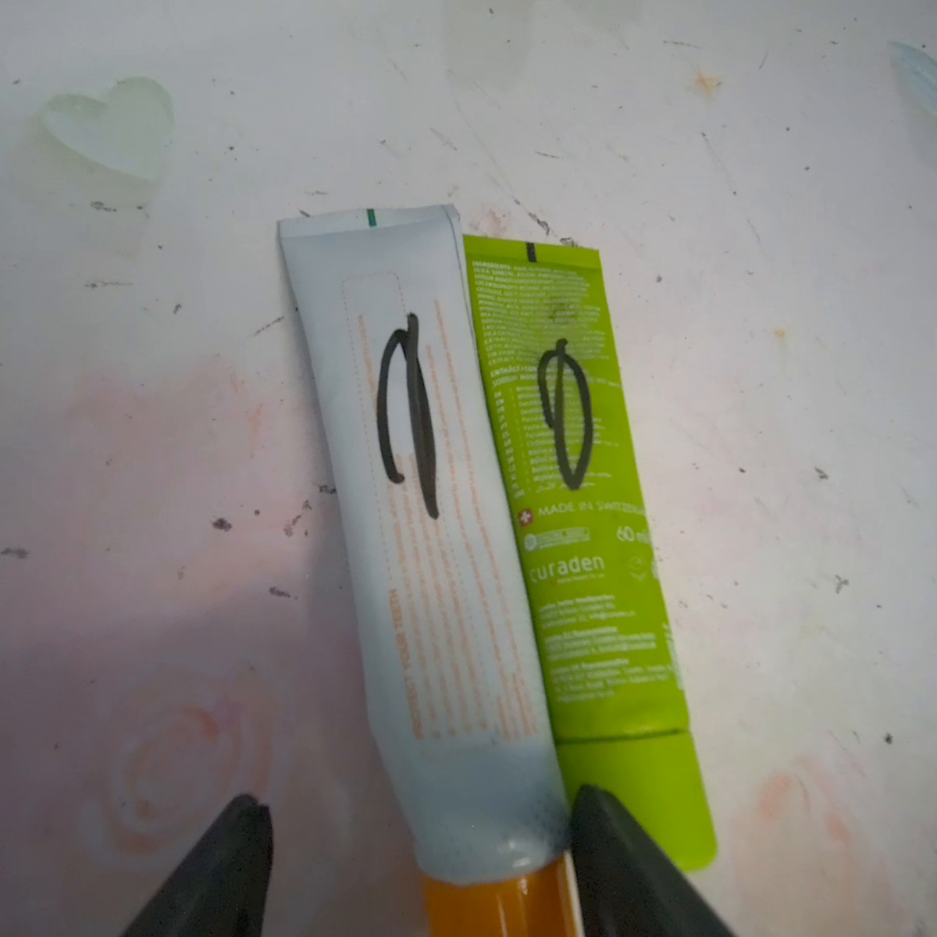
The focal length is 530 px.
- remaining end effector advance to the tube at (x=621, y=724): 0.010 meters
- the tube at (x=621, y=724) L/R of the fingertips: right
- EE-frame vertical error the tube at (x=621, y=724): 0.006 meters up
